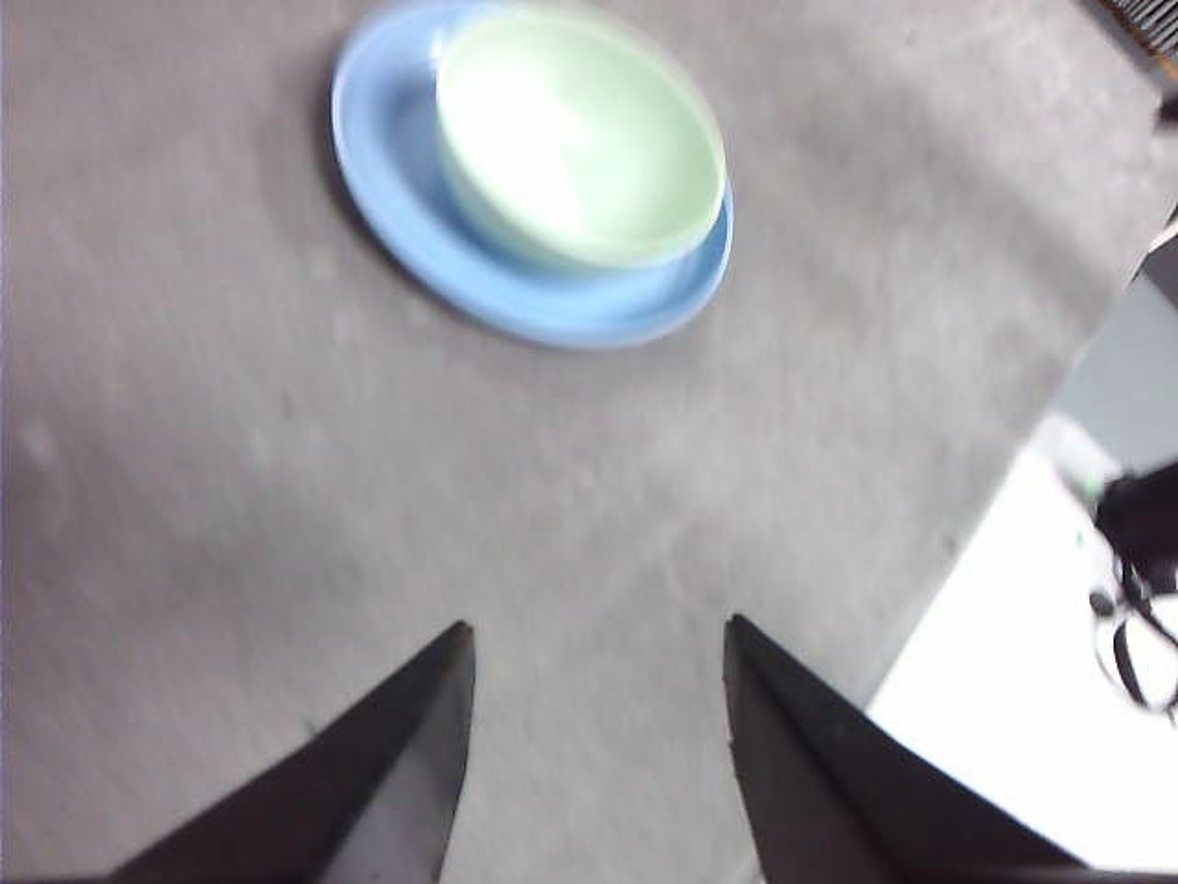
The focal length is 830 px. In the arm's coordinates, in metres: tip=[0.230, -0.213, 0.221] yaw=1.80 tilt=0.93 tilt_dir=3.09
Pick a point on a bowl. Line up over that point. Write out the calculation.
Bowl: at (580, 139)
Spot straight below the gripper: (400, 805)
Error right in the image ≈ 0.053 m
Error up in the image ≈ 0.323 m
Image right, in the arm's axes = (cos(yaw), sin(yaw)) = (cos(1.80), sin(1.80)) = (-0.227, 0.974)
Image up, in the arm's axes = (-sin(yaw), cos(yaw)) = (-0.974, -0.227)
Move = error right × image right + error up × image up = 0.053 × (-0.227, 0.974) + 0.323 × (-0.974, -0.227) = (-0.327, -0.022) m
Goal = tip + move = (0.230, -0.213) + (-0.327, -0.022) = (-0.097, -0.235) m
Distance to move = √((-0.327)² + (-0.022)²) = 0.328 m
Lined up before the move (within 0.02 m)? 0.328 ≥ 0.02, so no
